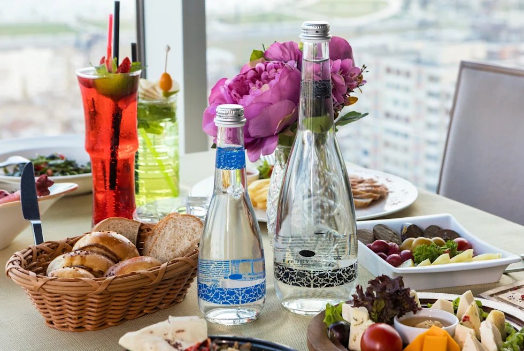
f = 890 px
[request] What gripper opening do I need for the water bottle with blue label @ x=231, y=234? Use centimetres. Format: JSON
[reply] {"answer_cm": 5.5}
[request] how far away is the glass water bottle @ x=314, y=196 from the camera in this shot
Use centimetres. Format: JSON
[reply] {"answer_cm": 88.5}
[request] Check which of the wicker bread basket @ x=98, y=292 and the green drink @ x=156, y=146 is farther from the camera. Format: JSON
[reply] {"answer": "green drink"}
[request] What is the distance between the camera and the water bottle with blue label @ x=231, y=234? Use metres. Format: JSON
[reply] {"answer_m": 0.848}
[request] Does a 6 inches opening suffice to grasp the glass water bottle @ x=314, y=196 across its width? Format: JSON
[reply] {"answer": true}
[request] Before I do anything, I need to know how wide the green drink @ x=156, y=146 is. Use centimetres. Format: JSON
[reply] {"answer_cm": 5.2}
